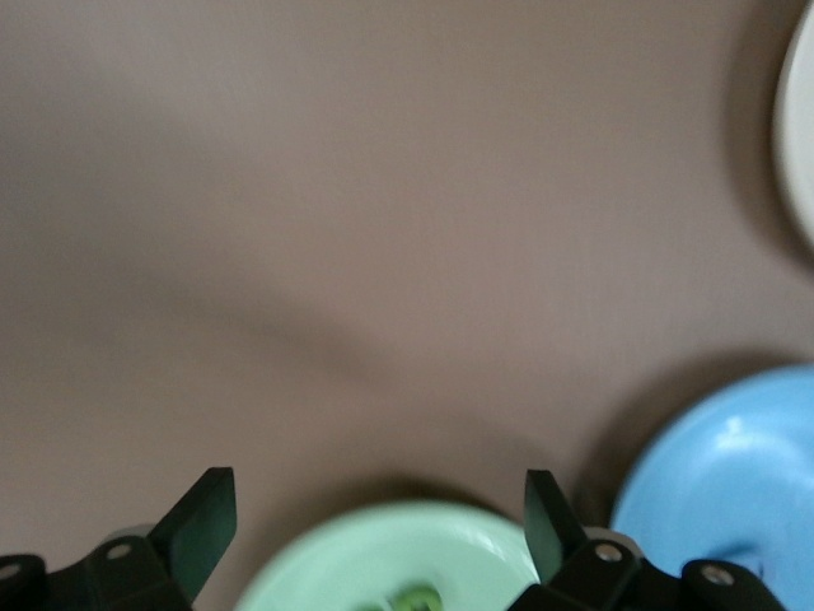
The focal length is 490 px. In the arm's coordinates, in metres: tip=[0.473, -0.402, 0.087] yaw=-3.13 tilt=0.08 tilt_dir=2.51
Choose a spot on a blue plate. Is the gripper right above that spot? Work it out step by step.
Blue plate: at (721, 489)
Spot straight below the gripper: (379, 403)
Error right in the picture ≈ 0.188 m
Error up in the picture ≈ -0.054 m
Picture right, in the arm's axes = (cos(yaw), sin(yaw)) = (cos(-3.13), sin(-3.13)) = (-1.000, -0.012)
Picture up, in the arm's axes = (-sin(yaw), cos(yaw)) = (0.012, -1.000)
Move = error right × picture right + error up × picture up = 0.188 × (-1.000, -0.012) + (-0.054) × (0.012, -1.000) = (-0.189, 0.052) m
Target = tip + move = (0.473, -0.402) + (-0.189, 0.052) = (0.284, -0.350) m
Length of the move = √((-0.189)² + 0.052²) = 0.196 m
Lined up (within 0.02 m)? 0.196 ≥ 0.02, so no
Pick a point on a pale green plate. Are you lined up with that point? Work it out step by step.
Pale green plate: at (372, 556)
Spot straight below the gripper: (379, 403)
Error right in the picture ≈ -0.007 m
Error up in the picture ≈ -0.086 m
Picture right, in the arm's axes = (cos(yaw), sin(yaw)) = (cos(-3.13), sin(-3.13)) = (-1.000, -0.012)
Picture up, in the arm's axes = (-sin(yaw), cos(yaw)) = (0.012, -1.000)
Move = error right × picture right + error up × picture up = -0.007 × (-1.000, -0.012) + (-0.086) × (0.012, -1.000) = (0.006, 0.086) m
Target = tip + move = (0.473, -0.402) + (0.006, 0.086) = (0.479, -0.316) m
Length of the move = √(0.006² + 0.086²) = 0.086 m
Lined up (within 0.02 m)? 0.086 ≥ 0.02, so no
